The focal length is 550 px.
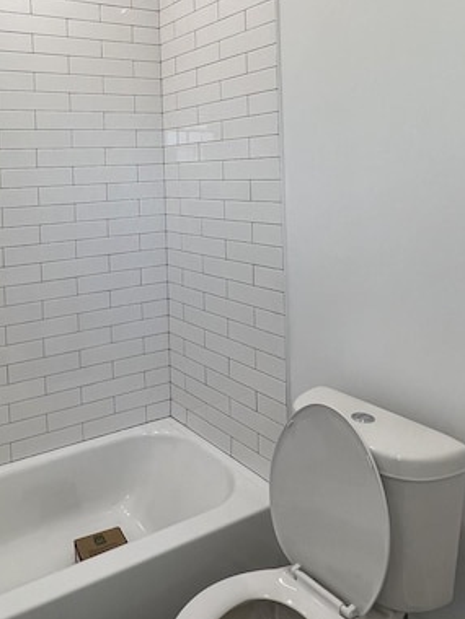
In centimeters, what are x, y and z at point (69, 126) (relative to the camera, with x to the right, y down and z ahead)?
(-64, -73, 200)

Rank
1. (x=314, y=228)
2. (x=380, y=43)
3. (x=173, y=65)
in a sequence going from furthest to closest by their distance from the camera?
(x=173, y=65) → (x=314, y=228) → (x=380, y=43)

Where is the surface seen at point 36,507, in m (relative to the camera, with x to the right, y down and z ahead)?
(-0.77, 0.73, 2.20)

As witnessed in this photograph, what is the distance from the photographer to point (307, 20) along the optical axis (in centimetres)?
160

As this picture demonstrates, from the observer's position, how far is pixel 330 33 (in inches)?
61.1

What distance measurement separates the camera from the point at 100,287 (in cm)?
223

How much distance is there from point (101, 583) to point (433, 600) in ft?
2.67

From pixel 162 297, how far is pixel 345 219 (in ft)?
3.32

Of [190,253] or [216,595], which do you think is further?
[190,253]

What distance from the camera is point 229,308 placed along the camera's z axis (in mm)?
2133

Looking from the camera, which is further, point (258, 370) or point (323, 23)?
point (258, 370)

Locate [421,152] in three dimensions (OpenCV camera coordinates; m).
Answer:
(0.47, -0.41, 1.45)

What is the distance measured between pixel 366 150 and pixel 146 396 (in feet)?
4.68

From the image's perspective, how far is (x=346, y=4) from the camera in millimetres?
1492

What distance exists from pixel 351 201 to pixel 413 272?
0.26 m

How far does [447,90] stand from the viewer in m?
1.36

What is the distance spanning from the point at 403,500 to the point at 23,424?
1.37m

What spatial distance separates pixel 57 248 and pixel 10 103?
60cm

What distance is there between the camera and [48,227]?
6.70ft

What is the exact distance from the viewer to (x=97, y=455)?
7.64 ft

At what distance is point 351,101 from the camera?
1.56 meters

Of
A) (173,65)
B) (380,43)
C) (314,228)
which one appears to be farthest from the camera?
(173,65)

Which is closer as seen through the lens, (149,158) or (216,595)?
(216,595)
